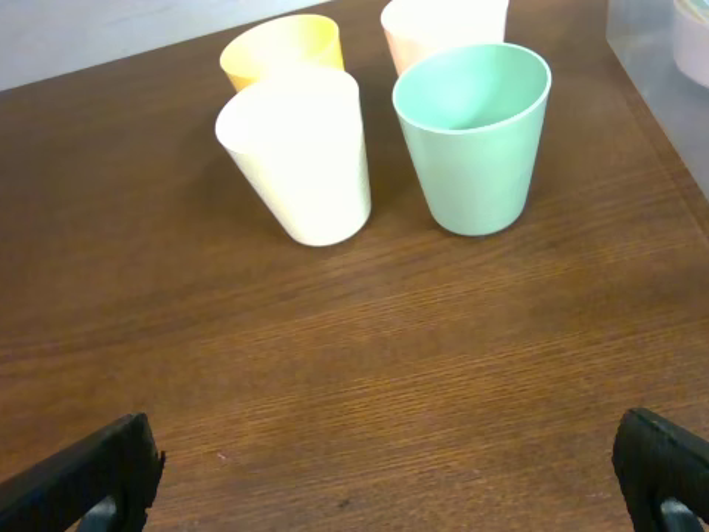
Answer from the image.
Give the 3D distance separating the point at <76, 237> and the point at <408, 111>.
around 27.4 centimeters
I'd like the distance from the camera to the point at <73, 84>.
around 56.0 centimeters
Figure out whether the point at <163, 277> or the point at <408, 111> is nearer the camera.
the point at <408, 111>
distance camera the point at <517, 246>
around 26.6 centimeters
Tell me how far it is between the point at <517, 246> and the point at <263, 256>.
around 15.7 centimeters
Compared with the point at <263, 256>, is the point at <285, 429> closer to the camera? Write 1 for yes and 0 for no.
1
